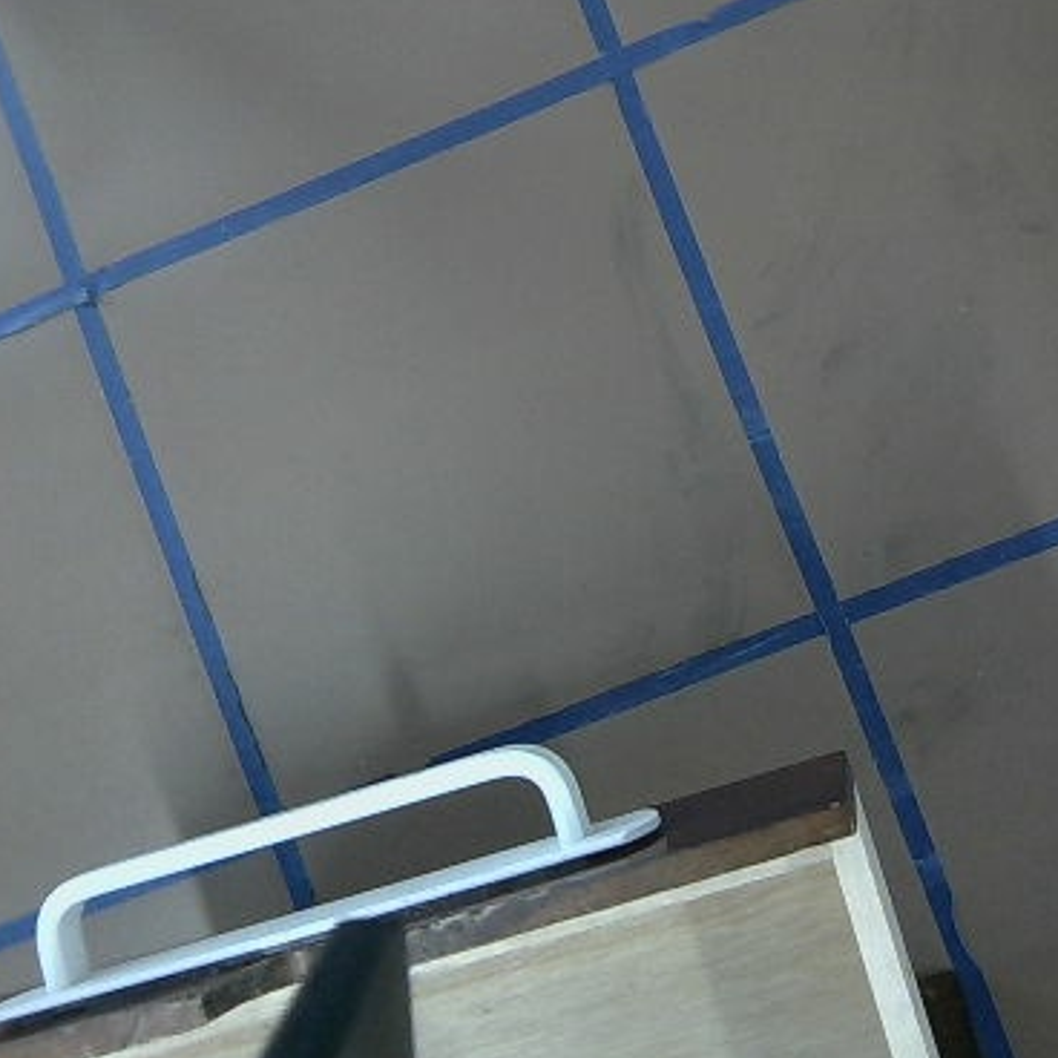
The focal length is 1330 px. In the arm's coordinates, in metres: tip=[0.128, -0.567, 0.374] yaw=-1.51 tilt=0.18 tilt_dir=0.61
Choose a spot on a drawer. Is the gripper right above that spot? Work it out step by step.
Drawer: pixel (642, 981)
Going straight down, the gripper lands at: (831, 642)
Offset right in the image ≈ -0.060 m
Offset up in the image ≈ -0.093 m
Image right, in the arm's axes = (cos(yaw), sin(yaw)) = (cos(-1.51), sin(-1.51)) = (0.061, -0.998)
Image up, in the arm's axes = (-sin(yaw), cos(yaw)) = (0.998, 0.061)
Move = offset right × image right + offset up × image up = -0.060 × (0.061, -0.998) + (-0.093) × (0.998, 0.061) = (-0.096, 0.054) m
Goal = tip + move = (0.128, -0.567) + (-0.096, 0.054) = (0.032, -0.513) m
Length of the move = √((-0.096)² + 0.054²) = 0.110 m
Lined up (within 0.02 m)? 0.110 ≥ 0.02, so no
